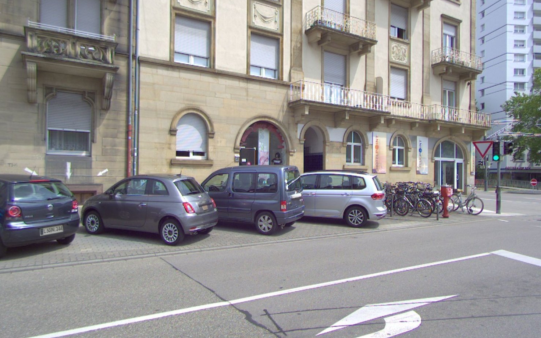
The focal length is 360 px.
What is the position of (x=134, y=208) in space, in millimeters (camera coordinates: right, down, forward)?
(-3141, 882, 8225)

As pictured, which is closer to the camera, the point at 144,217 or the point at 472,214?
the point at 144,217

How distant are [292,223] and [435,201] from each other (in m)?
5.82

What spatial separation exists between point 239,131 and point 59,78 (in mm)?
7116

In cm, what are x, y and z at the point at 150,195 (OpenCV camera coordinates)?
(-273, 57, 809)

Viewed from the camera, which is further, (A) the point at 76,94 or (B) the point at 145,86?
(B) the point at 145,86

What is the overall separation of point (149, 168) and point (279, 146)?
287 inches

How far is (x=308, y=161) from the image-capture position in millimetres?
19446

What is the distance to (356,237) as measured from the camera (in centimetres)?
933

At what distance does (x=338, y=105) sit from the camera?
58.5 feet

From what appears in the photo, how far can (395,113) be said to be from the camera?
20.8 meters

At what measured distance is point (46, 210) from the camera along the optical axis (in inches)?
271

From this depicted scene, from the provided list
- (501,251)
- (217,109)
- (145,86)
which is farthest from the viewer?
(217,109)

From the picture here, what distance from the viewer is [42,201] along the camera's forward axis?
6.94 meters

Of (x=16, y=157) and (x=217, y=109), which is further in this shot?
(x=217, y=109)

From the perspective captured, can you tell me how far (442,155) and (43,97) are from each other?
2279 centimetres

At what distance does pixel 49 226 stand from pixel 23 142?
6340 mm

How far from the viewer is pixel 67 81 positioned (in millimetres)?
12189

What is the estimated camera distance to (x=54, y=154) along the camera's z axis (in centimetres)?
1200

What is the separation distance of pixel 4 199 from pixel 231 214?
17.3ft

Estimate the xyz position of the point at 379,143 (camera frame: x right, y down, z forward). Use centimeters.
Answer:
(618, -140, 2084)

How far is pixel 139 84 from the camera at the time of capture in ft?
44.5

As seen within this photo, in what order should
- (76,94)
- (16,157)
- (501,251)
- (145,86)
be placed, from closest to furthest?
(501,251) < (16,157) < (76,94) < (145,86)
